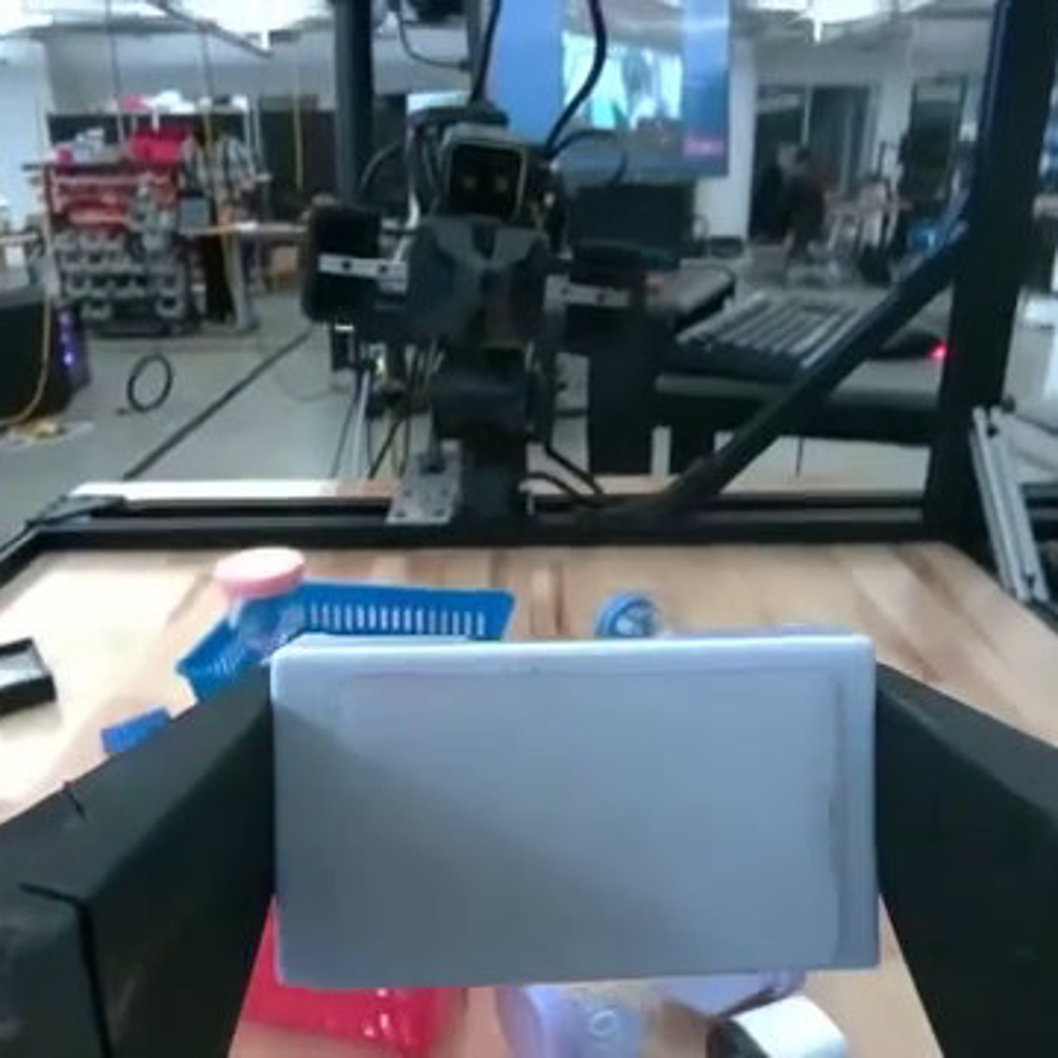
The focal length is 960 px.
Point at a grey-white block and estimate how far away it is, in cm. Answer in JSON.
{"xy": [577, 809], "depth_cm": 9.1}
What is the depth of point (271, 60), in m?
4.74
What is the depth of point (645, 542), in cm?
75.3
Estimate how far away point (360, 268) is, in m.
0.52
